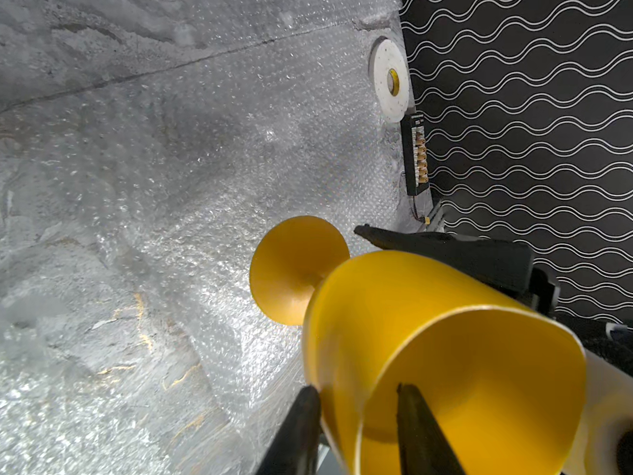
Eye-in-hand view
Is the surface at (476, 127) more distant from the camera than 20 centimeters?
Yes.
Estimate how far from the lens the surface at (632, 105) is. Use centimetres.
43.2
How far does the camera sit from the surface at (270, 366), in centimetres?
38.1
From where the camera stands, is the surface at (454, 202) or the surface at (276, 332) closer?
surface at (276, 332)
